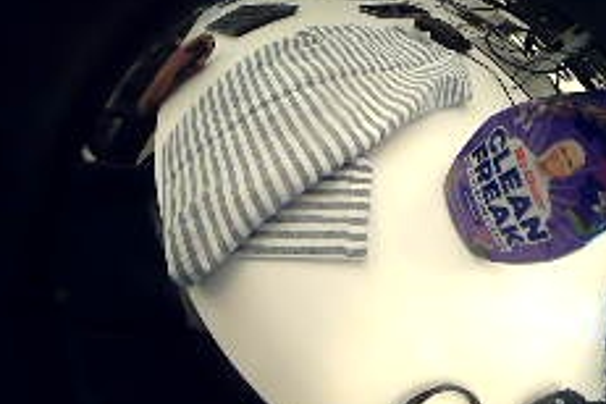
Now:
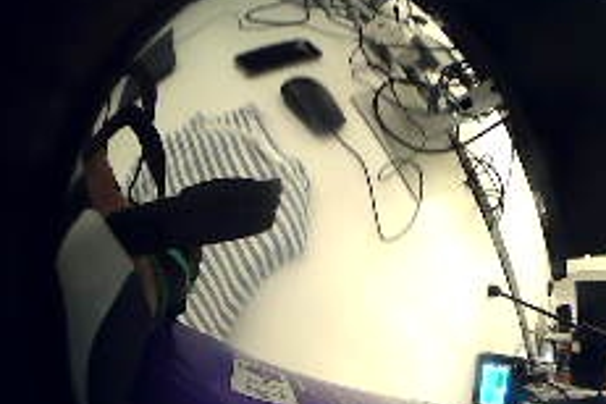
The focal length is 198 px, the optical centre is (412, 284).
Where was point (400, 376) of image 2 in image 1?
hidden
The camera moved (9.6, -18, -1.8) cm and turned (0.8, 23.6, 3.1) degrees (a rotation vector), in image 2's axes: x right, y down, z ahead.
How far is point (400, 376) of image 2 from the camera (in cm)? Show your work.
In image 1: hidden, so can't triangulate
Depth by eye ≈ 28.2 cm
